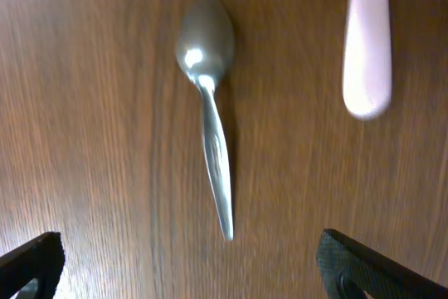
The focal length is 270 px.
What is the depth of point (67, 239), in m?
0.164
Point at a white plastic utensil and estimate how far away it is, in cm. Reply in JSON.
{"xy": [367, 80], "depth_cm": 13.5}
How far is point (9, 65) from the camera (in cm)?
14.4
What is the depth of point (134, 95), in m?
0.144
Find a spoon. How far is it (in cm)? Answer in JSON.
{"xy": [205, 44], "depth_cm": 12.8}
